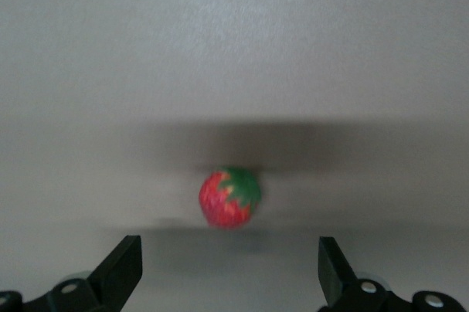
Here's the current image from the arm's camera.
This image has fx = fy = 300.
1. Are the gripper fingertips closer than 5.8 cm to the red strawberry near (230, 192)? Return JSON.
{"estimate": true}
